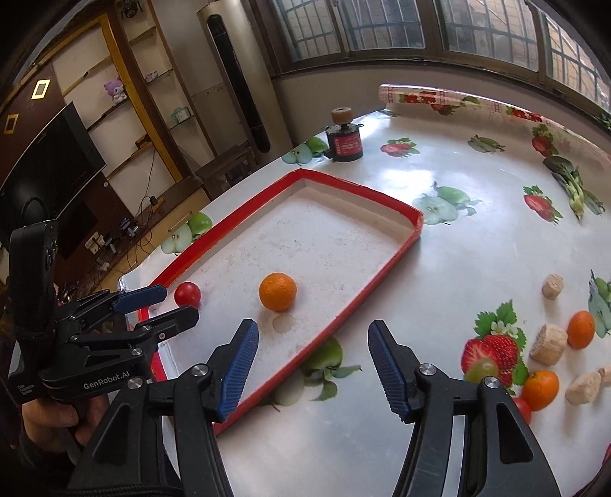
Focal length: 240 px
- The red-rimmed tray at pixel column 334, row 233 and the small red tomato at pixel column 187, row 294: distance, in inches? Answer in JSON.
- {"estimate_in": 7.0}
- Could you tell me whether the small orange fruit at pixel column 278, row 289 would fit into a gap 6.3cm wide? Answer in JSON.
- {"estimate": true}
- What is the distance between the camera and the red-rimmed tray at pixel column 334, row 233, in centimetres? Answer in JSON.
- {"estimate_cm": 26.4}
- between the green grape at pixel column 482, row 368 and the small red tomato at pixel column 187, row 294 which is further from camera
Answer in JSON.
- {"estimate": "small red tomato"}
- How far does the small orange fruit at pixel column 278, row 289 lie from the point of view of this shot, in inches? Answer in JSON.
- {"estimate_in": 7.9}
